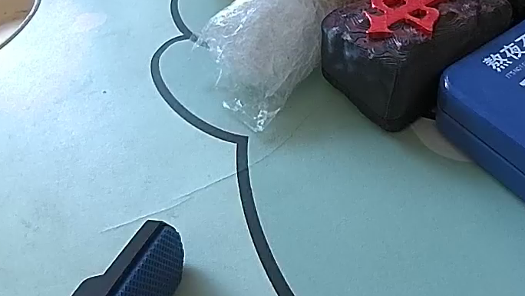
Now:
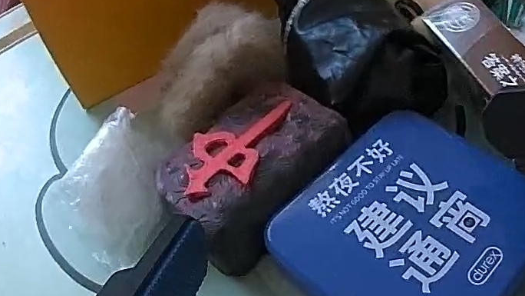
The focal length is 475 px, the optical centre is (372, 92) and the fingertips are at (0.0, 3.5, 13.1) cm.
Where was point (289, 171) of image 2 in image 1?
[465, 32]
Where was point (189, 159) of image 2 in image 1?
[367, 9]
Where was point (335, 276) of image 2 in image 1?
[511, 119]
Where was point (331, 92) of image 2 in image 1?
out of view
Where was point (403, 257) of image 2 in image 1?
out of view
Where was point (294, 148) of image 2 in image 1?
[470, 14]
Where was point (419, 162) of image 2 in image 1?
out of view
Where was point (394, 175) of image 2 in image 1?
out of view
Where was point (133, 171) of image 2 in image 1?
[301, 16]
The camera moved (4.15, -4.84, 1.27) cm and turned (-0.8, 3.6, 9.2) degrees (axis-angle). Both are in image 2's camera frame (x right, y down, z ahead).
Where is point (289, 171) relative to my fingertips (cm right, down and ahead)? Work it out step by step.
Same point in image 1: (465, 32)
Lens distortion: small
Corrected for the turn = (465, 32) rotated by (0.8, -3.6, -9.2) degrees = (423, 14)
Shift in y = 14 - 171 = -157 px
Pixels from centre = 14 - 92 = -78 px
Depth = (focal length * move down - pixels from centre * move ahead) / shift = (475 * (-4.84) - (-78) * 1.27) / (-157) = (-2299 - (-99.06)) / (-157) = -2199.94 / (-157) = 14.0 cm
Right of the camera = (x - centre x) * depth / focal length = (289 - 372) * 14.0 / 475 = -2.4 cm
Down from the camera = (y - centre y) * depth / focal length = (171 - 92) * 14.0 / 475 = 2.3 cm
Offset = (right, down, depth) - fingertips = (-2.4, 2.3, 14.0) - (0.0, 3.5, 13.1) = (-2.4, -1.2, 0.9) cm
Would the fingertips close on that exact spot? maybe
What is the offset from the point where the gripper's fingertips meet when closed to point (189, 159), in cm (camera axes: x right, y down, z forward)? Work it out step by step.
Same point in image 1: (367, 9)
Lens distortion: noticeable, but triangulation still works here
Corrected for the turn = (367, 9) rotated by (0.8, -3.6, -9.2) degrees = (323, 6)
Shift in y = 6 - 159 = -153 px
Pixels from centre = 6 - 92 = -86 px
Depth = (focal length * move down - pixels from centre * move ahead) / shift = (475 * (-4.84) - (-86) * 1.27) / (-153) = (-2299 - (-109.22)) / (-153) = -2189.78 / (-153) = 14.3 cm
Right of the camera ~ -5.8 cm
Down from the camera ~ 2.1 cm
Offset = (right, down, depth) - fingertips = (-5.8, 2.1, 14.3) - (0.0, 3.5, 13.1) = (-5.8, -1.4, 1.2) cm
Would the fingertips close on that exact spot? no
